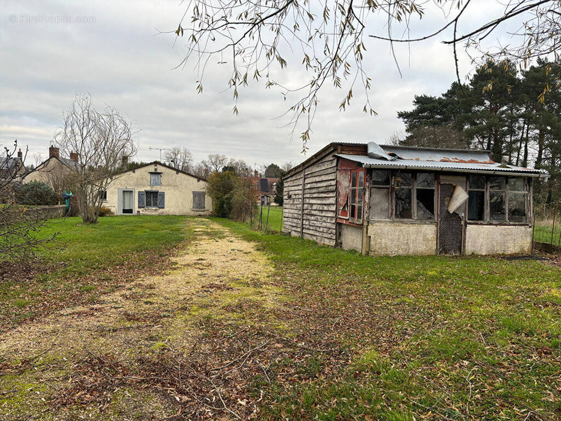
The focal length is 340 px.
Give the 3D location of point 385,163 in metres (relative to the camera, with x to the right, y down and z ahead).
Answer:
(3.00, -1.35, 9.59)

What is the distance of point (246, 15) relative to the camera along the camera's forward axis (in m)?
2.79

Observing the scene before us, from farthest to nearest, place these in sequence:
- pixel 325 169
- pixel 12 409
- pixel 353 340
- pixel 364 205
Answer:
1. pixel 325 169
2. pixel 364 205
3. pixel 353 340
4. pixel 12 409

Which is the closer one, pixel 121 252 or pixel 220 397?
pixel 220 397

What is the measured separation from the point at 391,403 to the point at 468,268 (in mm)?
5923

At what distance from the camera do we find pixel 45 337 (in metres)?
4.00

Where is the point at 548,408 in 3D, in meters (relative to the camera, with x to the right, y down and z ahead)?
(2.08, 1.54, 2.62)

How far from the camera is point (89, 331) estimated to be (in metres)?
4.19

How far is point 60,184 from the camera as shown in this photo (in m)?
24.4

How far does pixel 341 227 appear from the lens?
37.5 feet

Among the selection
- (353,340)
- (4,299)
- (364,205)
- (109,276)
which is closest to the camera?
(353,340)

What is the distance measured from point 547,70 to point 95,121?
61.8 feet

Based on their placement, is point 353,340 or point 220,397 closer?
point 220,397

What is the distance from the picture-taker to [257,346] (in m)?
3.89

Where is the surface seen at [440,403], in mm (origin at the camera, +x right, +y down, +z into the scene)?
(1307, 1580, 2756)

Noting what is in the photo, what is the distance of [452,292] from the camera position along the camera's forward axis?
19.3ft

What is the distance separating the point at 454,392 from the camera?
2.89 metres

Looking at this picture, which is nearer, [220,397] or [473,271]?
[220,397]

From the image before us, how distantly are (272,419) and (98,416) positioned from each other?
4.37 ft

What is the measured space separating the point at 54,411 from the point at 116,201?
26591 millimetres

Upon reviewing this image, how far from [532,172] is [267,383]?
1076cm

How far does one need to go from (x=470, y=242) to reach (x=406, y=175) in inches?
113

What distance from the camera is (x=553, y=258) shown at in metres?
9.63
